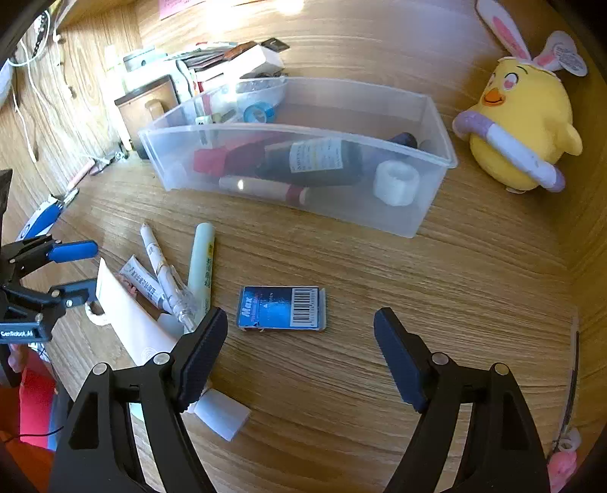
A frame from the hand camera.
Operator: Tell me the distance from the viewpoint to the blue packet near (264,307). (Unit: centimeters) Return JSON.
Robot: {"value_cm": 13.2}
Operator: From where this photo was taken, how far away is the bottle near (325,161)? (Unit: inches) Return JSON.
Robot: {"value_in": 5.5}
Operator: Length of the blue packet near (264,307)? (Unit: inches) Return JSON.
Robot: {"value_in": 2.0}
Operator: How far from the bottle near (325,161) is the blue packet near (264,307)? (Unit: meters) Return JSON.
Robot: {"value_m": 0.096}
